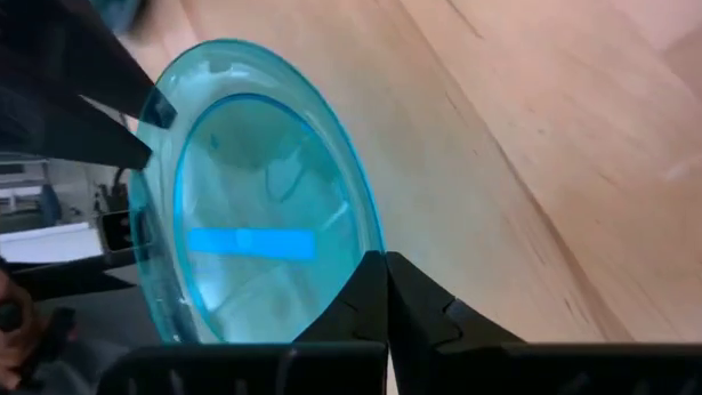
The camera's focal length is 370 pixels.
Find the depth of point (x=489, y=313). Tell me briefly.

About 134 mm.

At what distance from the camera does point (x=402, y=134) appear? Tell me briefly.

About 153 mm.

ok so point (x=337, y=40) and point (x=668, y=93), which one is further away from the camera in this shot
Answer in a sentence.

That would be point (x=337, y=40).

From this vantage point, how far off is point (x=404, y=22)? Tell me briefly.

146 mm, roughly.

